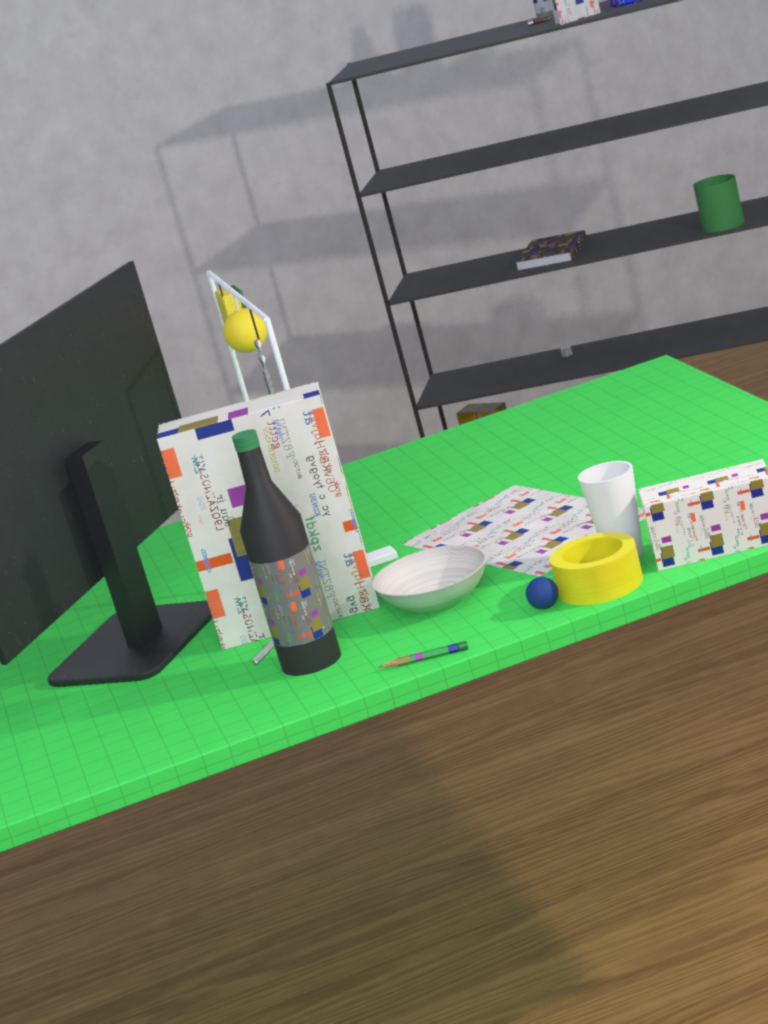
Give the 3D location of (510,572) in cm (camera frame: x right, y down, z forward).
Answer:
(16.1, 7.7, 262.2)

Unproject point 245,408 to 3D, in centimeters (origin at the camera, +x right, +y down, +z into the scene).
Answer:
(-17.2, -12.9, 255.6)

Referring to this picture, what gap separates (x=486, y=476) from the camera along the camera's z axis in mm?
2995

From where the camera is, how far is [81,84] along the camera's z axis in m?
4.665

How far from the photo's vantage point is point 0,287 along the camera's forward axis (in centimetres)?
462.4

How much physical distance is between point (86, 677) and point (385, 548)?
0.443 meters

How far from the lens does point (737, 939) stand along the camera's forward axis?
9.913 feet

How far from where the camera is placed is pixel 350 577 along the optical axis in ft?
8.555

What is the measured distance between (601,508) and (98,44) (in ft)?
8.407

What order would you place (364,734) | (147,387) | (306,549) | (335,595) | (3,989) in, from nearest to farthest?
(306,549), (335,595), (147,387), (3,989), (364,734)

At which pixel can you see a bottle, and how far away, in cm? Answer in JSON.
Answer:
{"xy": [283, 568], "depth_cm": 243.8}

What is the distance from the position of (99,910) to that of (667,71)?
3.038 metres

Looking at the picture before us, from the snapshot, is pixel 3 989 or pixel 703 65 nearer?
pixel 3 989

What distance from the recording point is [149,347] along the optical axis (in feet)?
9.252

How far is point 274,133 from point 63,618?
7.642 ft

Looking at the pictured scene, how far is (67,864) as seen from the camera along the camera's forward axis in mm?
3815

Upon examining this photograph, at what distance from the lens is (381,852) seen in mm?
3547

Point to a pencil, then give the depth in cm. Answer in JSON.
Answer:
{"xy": [427, 655], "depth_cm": 242.6}

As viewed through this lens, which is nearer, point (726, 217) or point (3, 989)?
point (3, 989)
